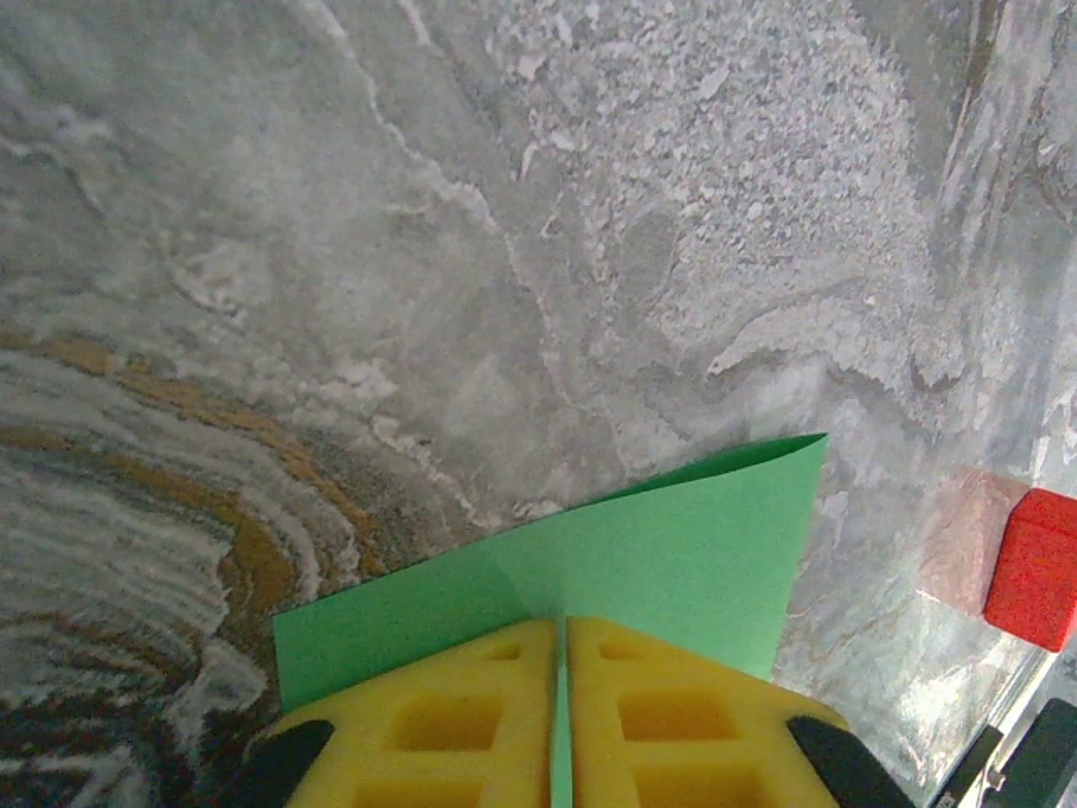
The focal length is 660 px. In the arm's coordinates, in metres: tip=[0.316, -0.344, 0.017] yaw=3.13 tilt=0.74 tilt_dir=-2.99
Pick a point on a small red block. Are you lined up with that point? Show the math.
Small red block: at (1034, 588)
Going straight down, the gripper lands at: (550, 649)
Error right in the picture ≈ 0.261 m
Error up in the picture ≈ -0.104 m, after correcting for the viewing angle (in raw pixels, the point is above the landing spot)
Picture right, in the arm's axes = (cos(yaw), sin(yaw)) = (cos(3.13), sin(3.13)) = (-1.000, 0.012)
Picture up, in the arm's axes = (-sin(yaw), cos(yaw)) = (-0.012, -1.000)
Move = error right * picture right + error up * picture up = 0.261 * (-1.000, 0.012) + (-0.104) * (-0.012, -1.000) = (-0.260, 0.107) m
Target = tip + move = (0.316, -0.344) + (-0.260, 0.107) = (0.056, -0.237) m
Length of the move = sqrt((-0.260)^2 + 0.107^2) = 0.281 m
Lined up (within 0.02 m)? 0.281 >= 0.02, so no
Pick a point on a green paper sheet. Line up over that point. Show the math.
Green paper sheet: at (685, 556)
Going straight down, the gripper lands at: (550, 649)
Error right in the picture ≈ 0.029 m
Error up in the picture ≈ 0.004 m
Picture right, in the arm's axes = (cos(yaw), sin(yaw)) = (cos(3.13), sin(3.13)) = (-1.000, 0.012)
Picture up, in the arm's axes = (-sin(yaw), cos(yaw)) = (-0.012, -1.000)
Move = error right * picture right + error up * picture up = 0.029 * (-1.000, 0.012) + 0.004 * (-0.012, -1.000) = (-0.029, -0.004) m
Target = tip + move = (0.316, -0.344) + (-0.029, -0.004) = (0.287, -0.348) m
Length of the move = sqrt((-0.029)^2 + (-0.004)^2) = 0.029 m
Lined up to begin with (within 0.02 m)? 0.029 >= 0.02, so no
